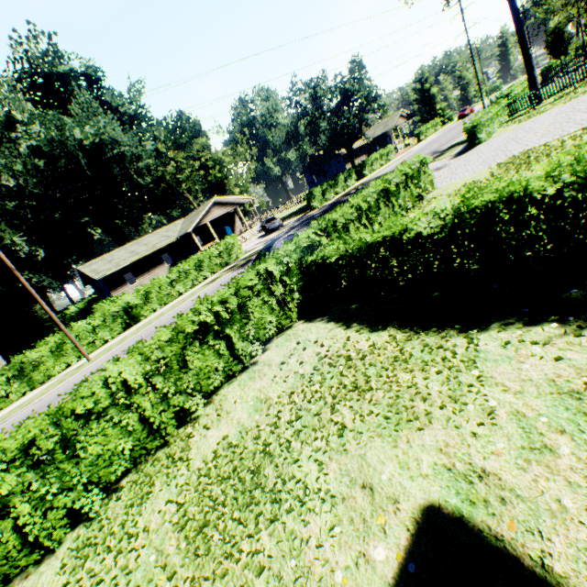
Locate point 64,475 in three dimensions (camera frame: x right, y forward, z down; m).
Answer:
(-4.05, 5.20, 3.22)

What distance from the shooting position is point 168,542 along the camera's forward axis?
4242 mm

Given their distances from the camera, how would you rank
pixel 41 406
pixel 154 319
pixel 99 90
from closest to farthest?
pixel 41 406 → pixel 154 319 → pixel 99 90

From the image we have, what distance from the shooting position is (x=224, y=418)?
20.6ft

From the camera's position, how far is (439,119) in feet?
192

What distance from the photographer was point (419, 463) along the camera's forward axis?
351 cm

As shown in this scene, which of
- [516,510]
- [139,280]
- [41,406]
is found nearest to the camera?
[516,510]

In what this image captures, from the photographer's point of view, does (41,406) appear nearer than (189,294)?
Yes

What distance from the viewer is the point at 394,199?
1280cm

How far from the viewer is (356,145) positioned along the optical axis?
5450cm

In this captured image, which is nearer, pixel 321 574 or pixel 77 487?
pixel 321 574

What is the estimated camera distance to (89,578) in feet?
14.0

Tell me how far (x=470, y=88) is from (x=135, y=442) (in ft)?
329

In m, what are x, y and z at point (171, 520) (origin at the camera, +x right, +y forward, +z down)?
(-1.88, 4.50, 3.48)

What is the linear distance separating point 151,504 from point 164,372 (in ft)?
7.62

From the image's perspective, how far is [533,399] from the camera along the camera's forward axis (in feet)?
11.3

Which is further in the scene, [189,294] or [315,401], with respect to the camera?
[189,294]

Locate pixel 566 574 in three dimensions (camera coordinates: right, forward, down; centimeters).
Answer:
(203, 218, 209)

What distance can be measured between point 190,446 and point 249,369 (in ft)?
7.43

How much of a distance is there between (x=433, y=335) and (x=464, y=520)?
10.2ft

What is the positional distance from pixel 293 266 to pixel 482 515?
7048 millimetres

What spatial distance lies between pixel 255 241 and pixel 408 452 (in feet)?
106

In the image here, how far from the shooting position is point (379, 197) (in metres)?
12.0
